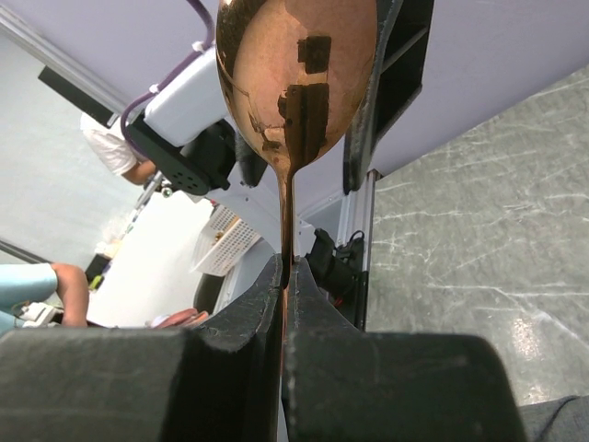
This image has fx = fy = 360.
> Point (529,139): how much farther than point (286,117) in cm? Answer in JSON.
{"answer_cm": 46.7}
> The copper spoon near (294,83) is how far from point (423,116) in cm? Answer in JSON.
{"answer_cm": 69.9}
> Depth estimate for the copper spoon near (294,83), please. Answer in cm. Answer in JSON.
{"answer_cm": 9.5}
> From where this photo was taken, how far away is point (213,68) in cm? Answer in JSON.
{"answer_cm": 30.4}
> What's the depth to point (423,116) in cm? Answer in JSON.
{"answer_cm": 72.5}
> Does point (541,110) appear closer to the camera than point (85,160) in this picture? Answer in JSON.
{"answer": true}
